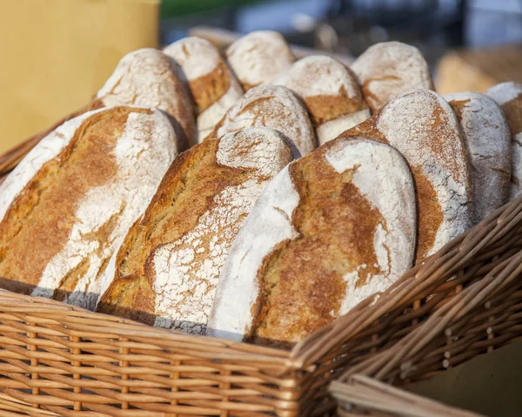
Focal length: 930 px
Camera distance of the rustic sourdough loaf at (317, 243)?
=> 870 millimeters
Please compute the straight-line distance between the crusty bread loaf at (192, 229) and the rustic sourdough loaf at (317, 243).
=> 151 millimeters
Next: point (204, 293) or point (165, 348), which is closer to the camera?
=> Point (165, 348)
What's the straight distance from point (260, 250) over to point (165, 348)?
=> 147 millimeters
Not the pixel distance, the real one: how far is point (499, 239) from point (204, 293)?
=> 291 millimeters
